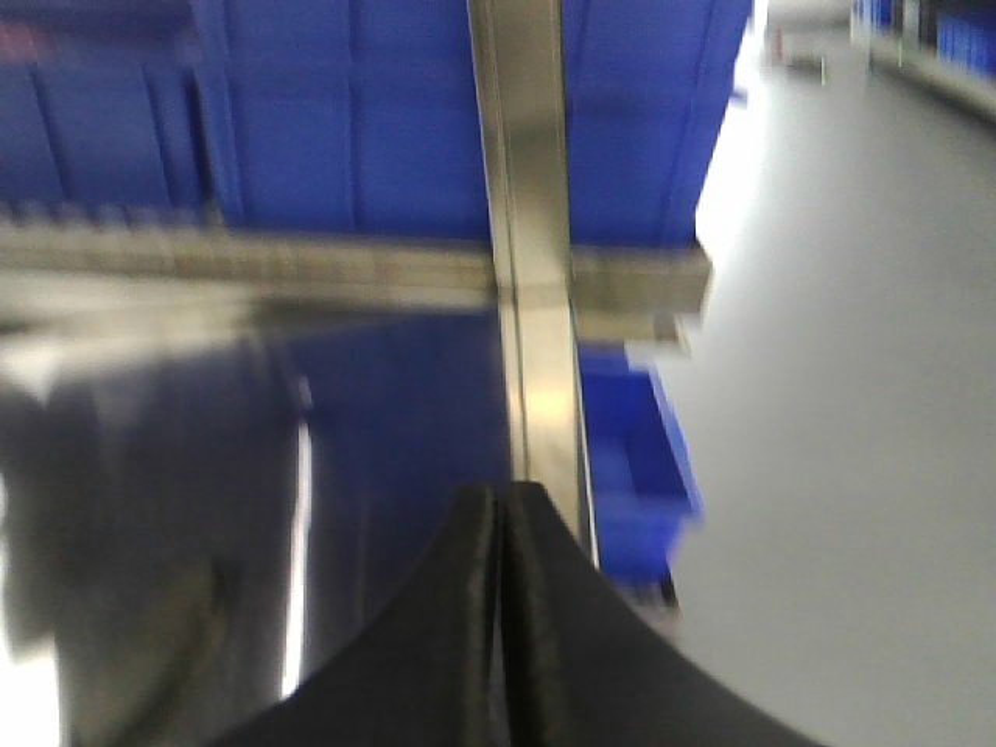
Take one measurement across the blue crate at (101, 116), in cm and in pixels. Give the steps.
Actual span: about 13.8 cm
Opposite edges: (101, 66), (101, 207)
Span in pixels = 207 - 66 = 141 px
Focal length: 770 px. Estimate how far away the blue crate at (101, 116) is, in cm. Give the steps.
Depth = focal length * actual span / span in pixels = 770 * 13.8 / 141 = 75.4 cm
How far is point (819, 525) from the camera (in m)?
1.576
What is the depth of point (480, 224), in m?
0.711
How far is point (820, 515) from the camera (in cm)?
159.6
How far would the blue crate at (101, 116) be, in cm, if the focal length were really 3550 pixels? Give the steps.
Depth = focal length * actual span / span in pixels = 3550 * 13.8 / 141 = 347.4 cm
